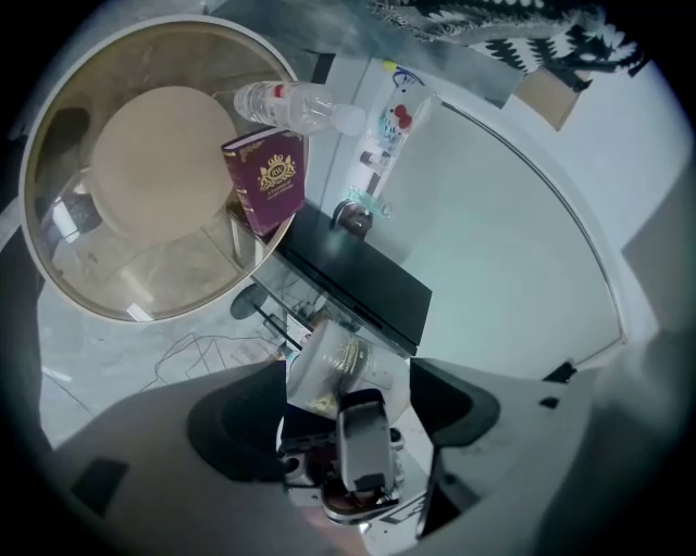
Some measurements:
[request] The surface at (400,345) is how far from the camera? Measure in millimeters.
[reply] About 544 millimeters
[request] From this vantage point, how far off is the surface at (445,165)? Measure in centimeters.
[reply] About 63.5 centimeters
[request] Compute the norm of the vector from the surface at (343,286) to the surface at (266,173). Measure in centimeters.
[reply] About 43.4 centimeters
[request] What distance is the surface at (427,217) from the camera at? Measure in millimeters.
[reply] About 822 millimeters
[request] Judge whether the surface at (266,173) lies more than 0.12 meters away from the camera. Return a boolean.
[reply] True
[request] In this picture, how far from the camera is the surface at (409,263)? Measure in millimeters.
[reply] About 1031 millimeters
